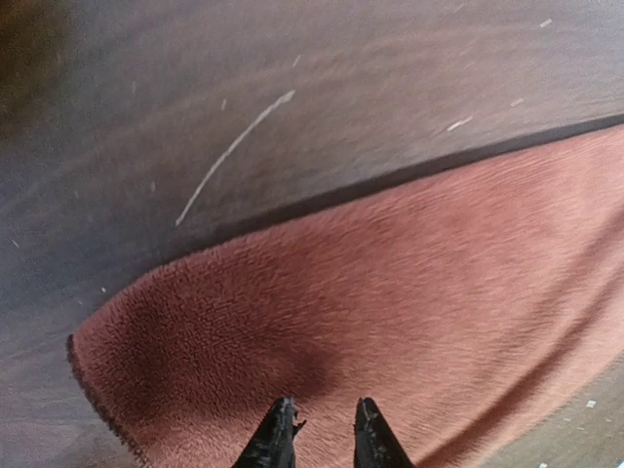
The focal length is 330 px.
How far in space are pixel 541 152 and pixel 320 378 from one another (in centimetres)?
12.4

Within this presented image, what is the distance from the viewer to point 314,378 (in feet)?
0.355

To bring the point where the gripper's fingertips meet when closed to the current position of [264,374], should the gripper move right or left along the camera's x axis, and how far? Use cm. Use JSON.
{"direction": "left", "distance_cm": 2.0}

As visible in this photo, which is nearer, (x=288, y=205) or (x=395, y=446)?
(x=395, y=446)

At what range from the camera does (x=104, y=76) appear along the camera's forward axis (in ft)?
0.281

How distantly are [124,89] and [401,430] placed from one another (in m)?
0.164

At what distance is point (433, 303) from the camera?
0.112m

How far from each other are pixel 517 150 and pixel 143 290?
0.475 ft

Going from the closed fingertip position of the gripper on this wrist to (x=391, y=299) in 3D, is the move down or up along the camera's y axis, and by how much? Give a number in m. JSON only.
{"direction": "up", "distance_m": 0.034}

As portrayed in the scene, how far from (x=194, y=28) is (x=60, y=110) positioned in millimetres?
56

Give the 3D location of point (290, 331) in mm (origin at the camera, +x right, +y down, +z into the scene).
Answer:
(-10, 29, 105)

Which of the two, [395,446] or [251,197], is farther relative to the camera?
[251,197]

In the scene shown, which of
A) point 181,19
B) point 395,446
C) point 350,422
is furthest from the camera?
point 350,422

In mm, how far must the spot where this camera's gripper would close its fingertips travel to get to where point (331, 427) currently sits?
25

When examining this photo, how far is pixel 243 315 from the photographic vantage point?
10.2cm

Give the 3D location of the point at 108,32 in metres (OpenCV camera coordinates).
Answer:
(-0.075, -0.075, 0.083)

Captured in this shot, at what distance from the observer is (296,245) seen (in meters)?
0.103

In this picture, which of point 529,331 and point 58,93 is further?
point 529,331

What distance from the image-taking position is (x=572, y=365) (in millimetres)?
126

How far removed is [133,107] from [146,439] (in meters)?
0.122

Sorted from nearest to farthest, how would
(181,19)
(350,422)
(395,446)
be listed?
(395,446), (181,19), (350,422)

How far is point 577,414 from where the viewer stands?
141 mm

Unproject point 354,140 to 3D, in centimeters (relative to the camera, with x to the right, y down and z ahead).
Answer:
(1.1, -3.3, 10.1)

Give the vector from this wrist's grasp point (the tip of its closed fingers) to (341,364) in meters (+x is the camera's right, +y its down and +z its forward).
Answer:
(0.006, -0.011, 0.016)

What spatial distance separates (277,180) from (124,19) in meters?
0.084

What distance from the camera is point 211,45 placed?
0.090 metres

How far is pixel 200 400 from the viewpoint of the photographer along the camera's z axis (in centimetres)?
10.3
